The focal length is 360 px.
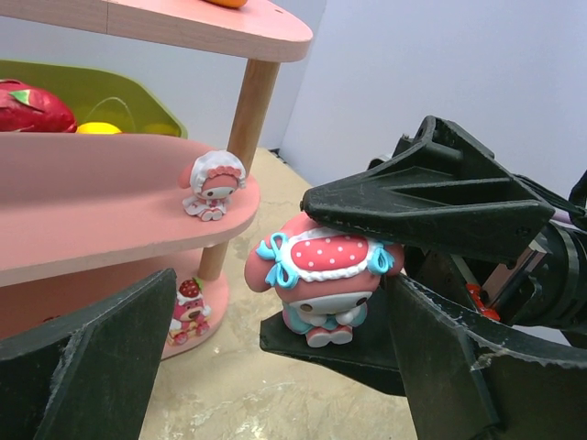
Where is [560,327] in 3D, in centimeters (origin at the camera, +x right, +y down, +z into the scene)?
(13.6, 5.5, 18.4)

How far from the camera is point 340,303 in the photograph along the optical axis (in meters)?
0.124

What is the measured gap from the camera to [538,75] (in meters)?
0.549

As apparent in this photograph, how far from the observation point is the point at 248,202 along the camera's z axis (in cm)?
36.2

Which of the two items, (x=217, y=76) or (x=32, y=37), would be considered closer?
(x=32, y=37)

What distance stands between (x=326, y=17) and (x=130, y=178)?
0.679 metres

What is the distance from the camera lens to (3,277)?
0.221 meters

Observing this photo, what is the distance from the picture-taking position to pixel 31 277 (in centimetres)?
23.2

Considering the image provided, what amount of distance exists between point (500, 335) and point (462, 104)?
2.142 ft

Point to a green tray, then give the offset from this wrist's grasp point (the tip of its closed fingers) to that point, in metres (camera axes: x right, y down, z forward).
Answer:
[110, 92], offset (-0.307, -0.243, 0.443)

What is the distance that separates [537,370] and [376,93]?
774 millimetres

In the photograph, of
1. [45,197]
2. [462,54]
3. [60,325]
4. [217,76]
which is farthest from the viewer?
[217,76]

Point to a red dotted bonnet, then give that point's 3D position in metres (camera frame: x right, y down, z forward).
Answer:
(321, 275), at (0.007, 0.017, 0.118)

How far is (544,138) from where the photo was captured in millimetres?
561

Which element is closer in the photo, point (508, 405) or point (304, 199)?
point (508, 405)

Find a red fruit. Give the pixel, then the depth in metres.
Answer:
(27, 106), 0.469 metres

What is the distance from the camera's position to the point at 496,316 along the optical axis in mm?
145

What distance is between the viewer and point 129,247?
0.872 ft

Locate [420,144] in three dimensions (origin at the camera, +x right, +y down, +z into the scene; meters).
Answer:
(0.055, -0.036, 0.161)

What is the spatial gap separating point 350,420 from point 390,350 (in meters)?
0.313
